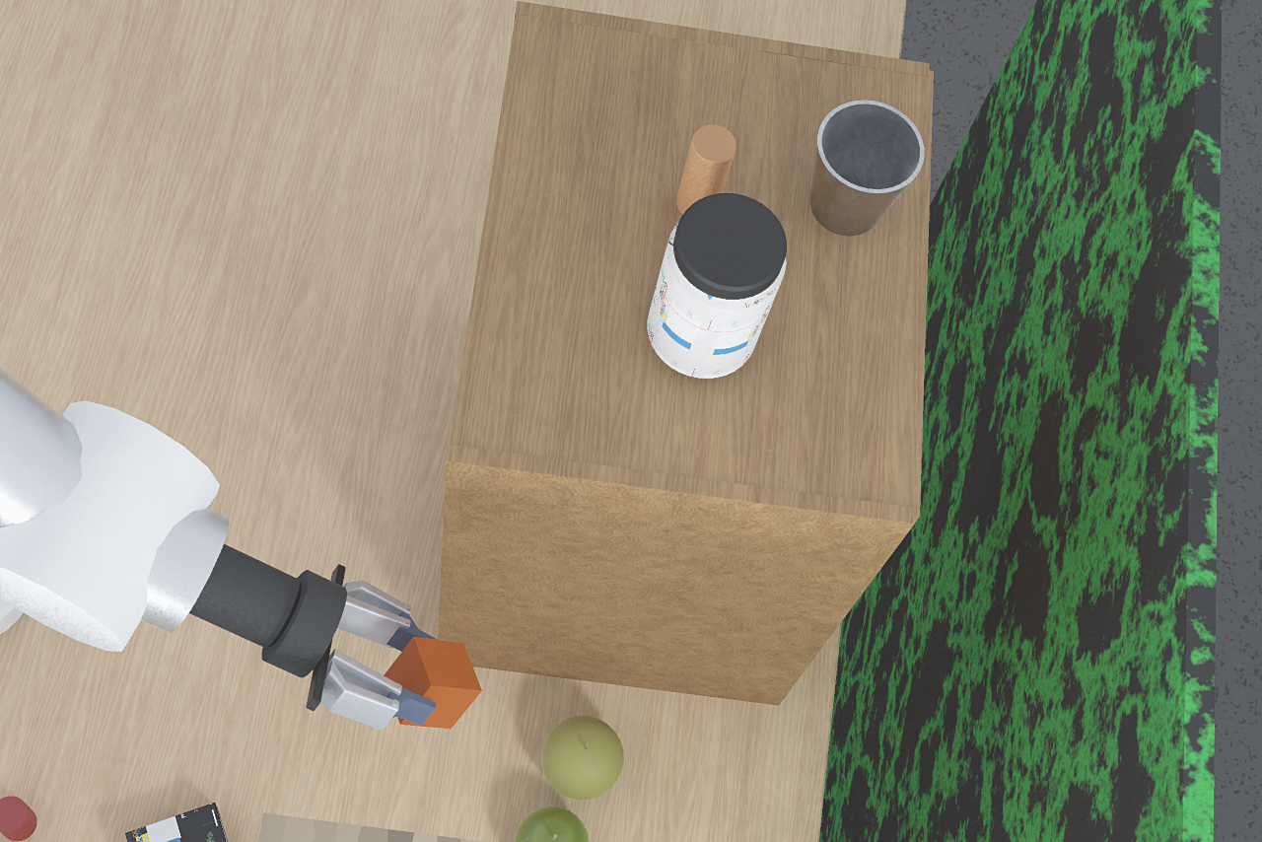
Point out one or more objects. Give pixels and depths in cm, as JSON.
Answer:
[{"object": "jar", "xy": [717, 285], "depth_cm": 106.8}]

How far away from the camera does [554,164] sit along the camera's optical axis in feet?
4.054

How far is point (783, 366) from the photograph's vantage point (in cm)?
119.2

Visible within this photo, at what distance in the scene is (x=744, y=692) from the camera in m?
1.552

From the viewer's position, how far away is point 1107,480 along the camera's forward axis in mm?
1384

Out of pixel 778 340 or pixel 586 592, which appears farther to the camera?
pixel 586 592

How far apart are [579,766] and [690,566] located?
0.286m

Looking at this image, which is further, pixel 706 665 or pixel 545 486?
pixel 706 665

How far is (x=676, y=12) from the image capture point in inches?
73.83

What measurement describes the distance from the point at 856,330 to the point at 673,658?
39.4cm

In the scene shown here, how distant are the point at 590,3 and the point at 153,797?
92.4 cm

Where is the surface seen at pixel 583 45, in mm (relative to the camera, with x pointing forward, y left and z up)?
(1279, 35, 273)

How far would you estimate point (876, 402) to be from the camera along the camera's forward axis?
3.900 feet

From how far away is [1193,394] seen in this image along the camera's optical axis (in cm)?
123.8

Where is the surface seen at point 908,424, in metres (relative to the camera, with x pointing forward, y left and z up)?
(1.185, -0.187, -0.002)

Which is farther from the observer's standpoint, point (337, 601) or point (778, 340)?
point (778, 340)

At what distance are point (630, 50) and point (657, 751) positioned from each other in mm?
622

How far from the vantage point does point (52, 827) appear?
1465mm
